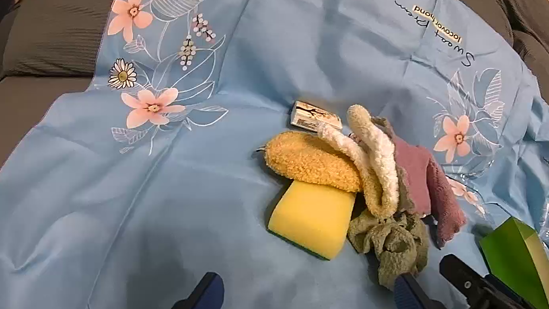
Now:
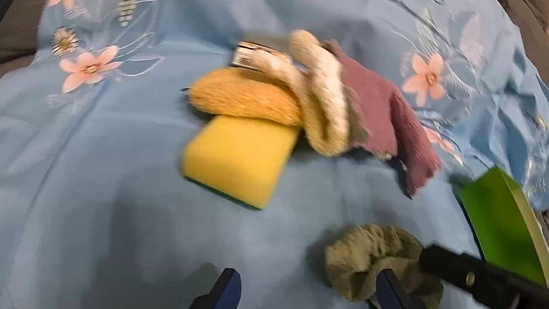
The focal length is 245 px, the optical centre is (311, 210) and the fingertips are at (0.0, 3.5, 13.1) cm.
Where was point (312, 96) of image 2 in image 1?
[371, 171]
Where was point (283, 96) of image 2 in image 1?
[347, 168]
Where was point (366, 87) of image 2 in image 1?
[411, 162]
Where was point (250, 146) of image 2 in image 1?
[323, 210]
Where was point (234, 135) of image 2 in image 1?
[310, 200]
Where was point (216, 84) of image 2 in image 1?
[290, 152]
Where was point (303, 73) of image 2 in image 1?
[364, 150]
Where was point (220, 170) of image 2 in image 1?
[301, 229]
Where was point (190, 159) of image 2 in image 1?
[276, 219]
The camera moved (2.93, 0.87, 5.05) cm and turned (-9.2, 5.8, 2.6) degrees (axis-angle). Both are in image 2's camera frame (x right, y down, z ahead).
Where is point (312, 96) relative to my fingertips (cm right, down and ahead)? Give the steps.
Match in image 1: (371, 171)
Lens distortion: too large to triangulate
Depth by eye ≈ 16.0 cm
Right of the camera ≈ 0.0 cm
Down from the camera ≈ -8.1 cm
From the fingertips = (right, down, depth) - fingertips = (0.0, -8.1, 16.0) - (0.0, 3.5, 13.1) = (0.0, -11.6, 2.9) cm
Between the fingers? no
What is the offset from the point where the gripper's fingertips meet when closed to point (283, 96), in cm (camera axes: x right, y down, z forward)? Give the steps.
Match in image 1: (347, 168)
Lens distortion: too large to triangulate
Depth by eye ≈ 16.4 cm
Right of the camera ≈ -2.1 cm
Down from the camera ≈ -8.4 cm
From the fingertips = (right, down, depth) - fingertips = (-2.1, -8.4, 16.4) - (0.0, 3.5, 13.1) = (-2.1, -11.9, 3.3) cm
Between the fingers? no
